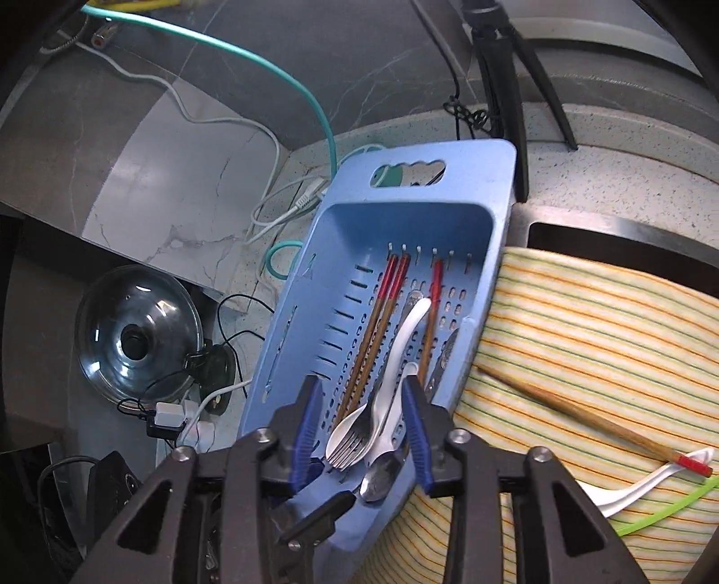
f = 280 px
Pixel (x=187, y=460) appears at a camera distance of 60mm.
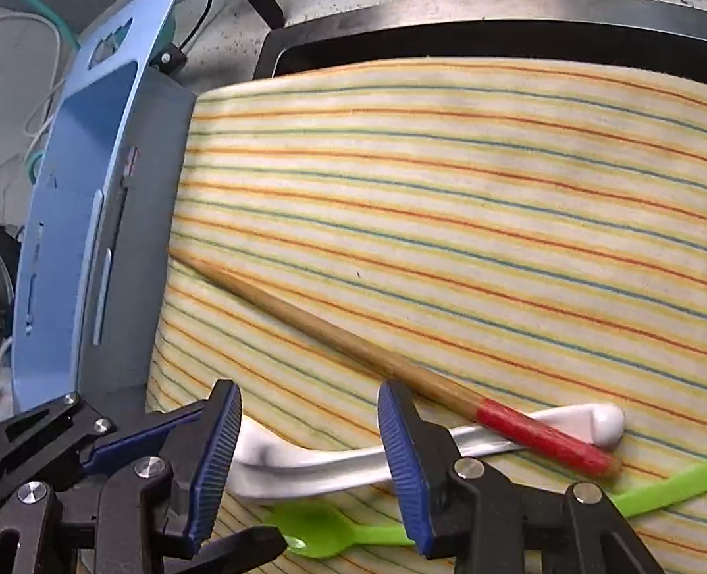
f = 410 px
Pixel (x=511, y=365) appears at a camera distance of 112mm.
